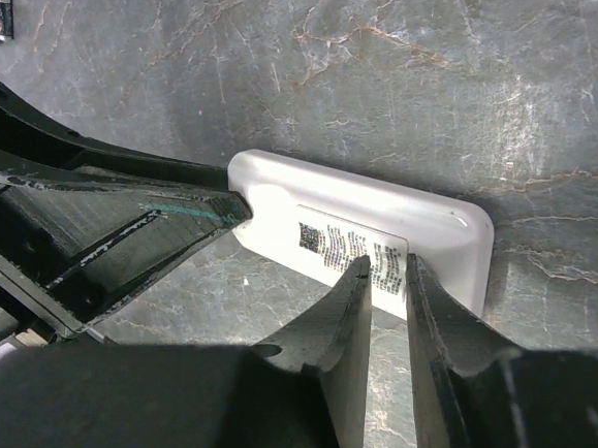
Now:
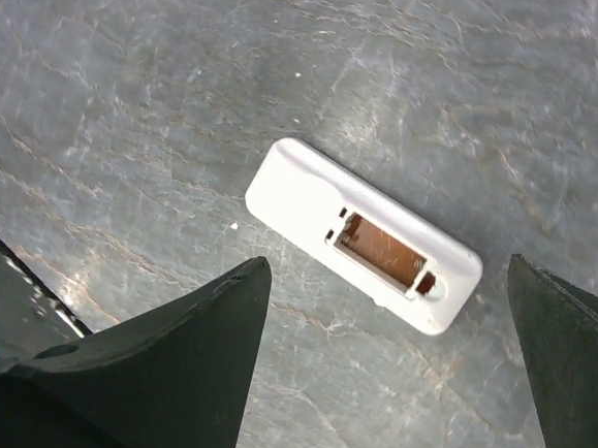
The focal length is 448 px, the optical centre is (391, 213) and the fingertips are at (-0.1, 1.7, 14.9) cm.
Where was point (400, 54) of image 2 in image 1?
[239, 19]
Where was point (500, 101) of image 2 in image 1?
out of view
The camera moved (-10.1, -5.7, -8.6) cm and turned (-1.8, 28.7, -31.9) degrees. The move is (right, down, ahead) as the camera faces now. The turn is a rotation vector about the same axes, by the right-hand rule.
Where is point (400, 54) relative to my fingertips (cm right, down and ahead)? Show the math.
In image 1: (239, 19)
Lens distortion: small
Corrected for the turn = (239, 19) rotated by (1.8, -28.7, 31.9) degrees = (115, -195)
Parallax in x = 115 - 400 = -285 px
Pixels from centre = 115 - 391 = -276 px
Depth = (focal length * move right - pixels from centre * move ahead) / parallax = (448 * (-10.1) - (-276) * (-8.6)) / (-285) = (-4524.8 - 2373.6) / (-285) = -6898.4 / (-285) = 24.2 cm
Right of the camera = (x - centre x) * depth / focal length = (400 - 391) * 24.2 / 448 = 0.5 cm
Down from the camera = (y - centre y) * depth / focal length = (54 - 213) * 24.2 / 448 = -8.6 cm
Offset = (right, down, depth) - fingertips = (0.5, -8.6, 24.2) - (-0.1, 1.7, 14.9) = (0.6, -10.3, 9.3) cm
Between the fingers? no
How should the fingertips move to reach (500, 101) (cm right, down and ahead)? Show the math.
In image 1: out of view, so can't triangulate
Depth ~ 23.3 cm
Right of the camera = (x - centre x) * depth / focal length = (500 - 391) * 23.3 / 448 = 5.7 cm
Down from the camera = (y - centre y) * depth / focal length = (101 - 213) * 23.3 / 448 = -5.8 cm
Offset = (right, down, depth) - fingertips = (5.7, -5.8, 23.3) - (-0.1, 1.7, 14.9) = (5.8, -7.5, 8.4) cm
Between the fingers? no
